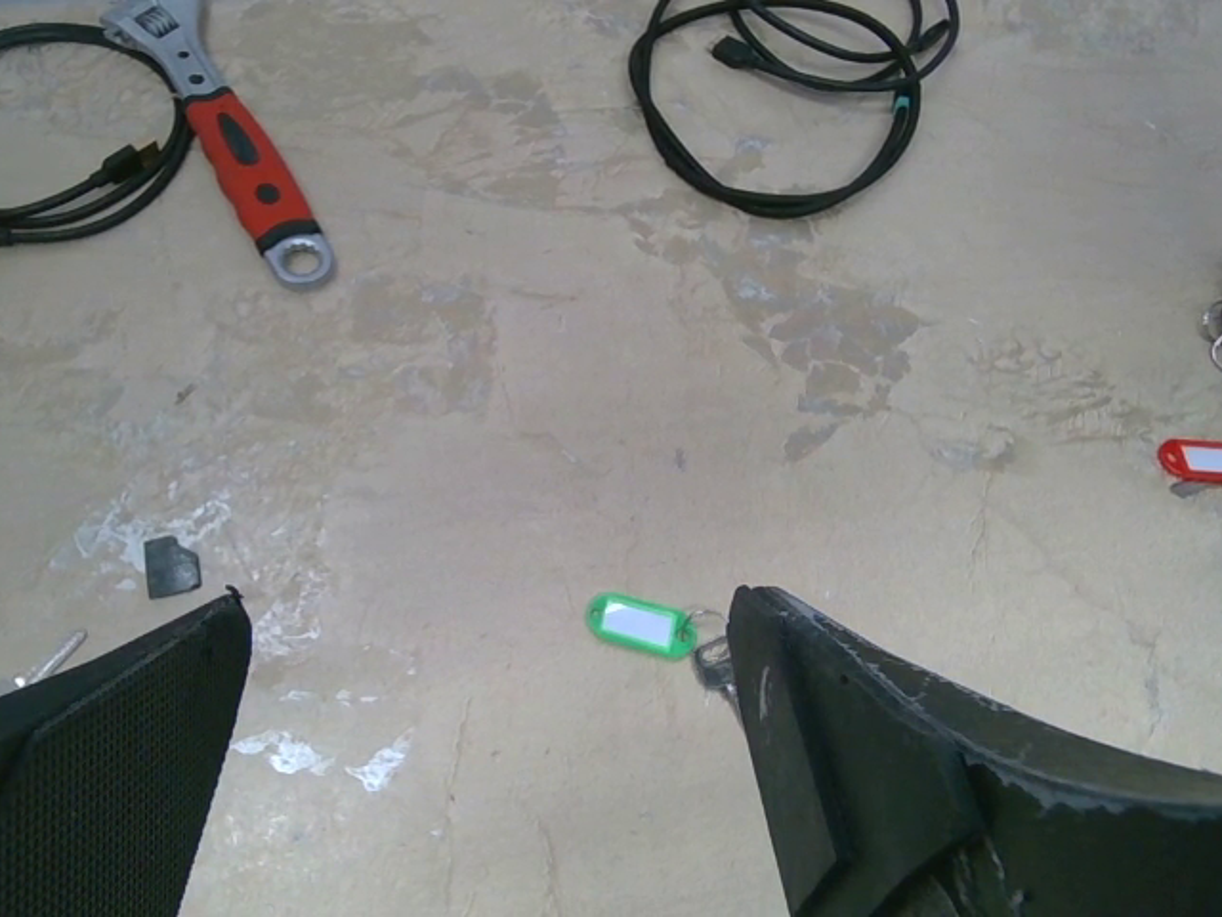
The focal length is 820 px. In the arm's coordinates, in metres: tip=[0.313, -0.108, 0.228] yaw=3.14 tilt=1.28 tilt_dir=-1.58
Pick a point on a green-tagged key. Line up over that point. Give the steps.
Green-tagged key: at (631, 621)
Spot straight below the gripper: (495, 741)
Error right in the image ≈ 0.058 m
Error up in the image ≈ 0.050 m
Image right, in the arm's axes = (cos(yaw), sin(yaw)) = (cos(3.14), sin(3.14)) = (-1.000, 0.002)
Image up, in the arm's axes = (-sin(yaw), cos(yaw)) = (-0.002, -1.000)
Move = error right × image right + error up × image up = 0.058 × (-1.000, 0.002) + 0.050 × (-0.002, -1.000) = (-0.058, -0.050) m
Goal = tip + move = (0.313, -0.108) + (-0.058, -0.050) = (0.255, -0.158) m
Distance to move = √((-0.058)² + (-0.050)²) = 0.077 m
Lined up before the move (within 0.02 m)? 0.077 ≥ 0.02, so no
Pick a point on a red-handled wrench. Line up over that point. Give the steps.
Red-handled wrench: at (249, 186)
Spot straight below the gripper: (495, 741)
Error right in the image ≈ -0.135 m
Error up in the image ≈ 0.269 m
Image right, in the arm's axes = (cos(yaw), sin(yaw)) = (cos(3.14), sin(3.14)) = (-1.000, 0.002)
Image up, in the arm's axes = (-sin(yaw), cos(yaw)) = (-0.002, -1.000)
Move = error right × image right + error up × image up = -0.135 × (-1.000, 0.002) + 0.269 × (-0.002, -1.000) = (0.134, -0.269) m
Goal = tip + move = (0.313, -0.108) + (0.134, -0.269) = (0.447, -0.377) m
Distance to move = √(0.134² + (-0.269)²) = 0.301 m
Lined up before the move (within 0.02 m)? 0.301 ≥ 0.02, so no
